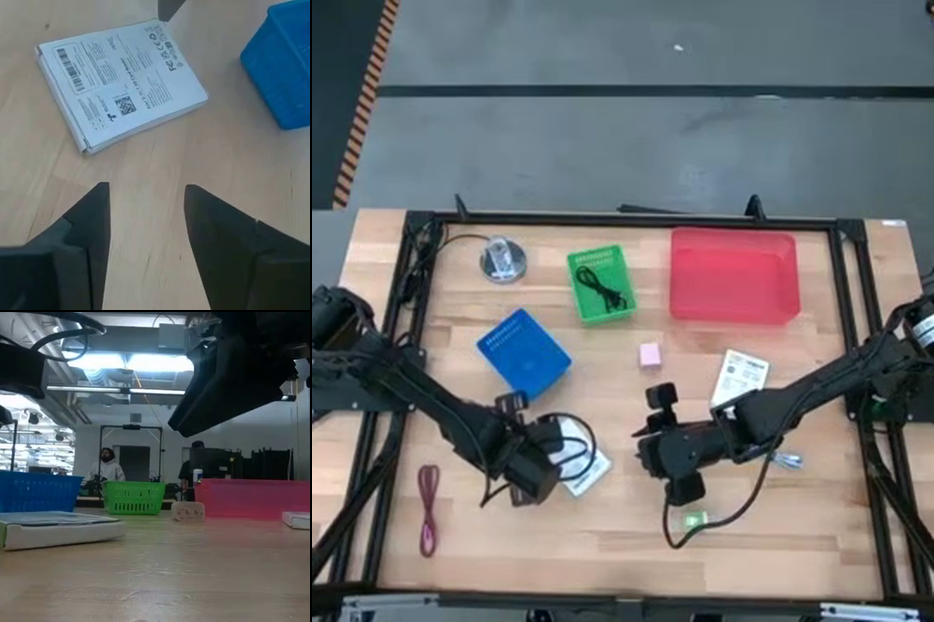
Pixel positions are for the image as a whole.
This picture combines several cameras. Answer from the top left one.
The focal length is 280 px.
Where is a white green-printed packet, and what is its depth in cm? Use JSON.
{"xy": [122, 85], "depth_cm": 21.3}
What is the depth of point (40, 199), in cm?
18.3
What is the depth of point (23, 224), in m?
0.176
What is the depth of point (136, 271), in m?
0.190
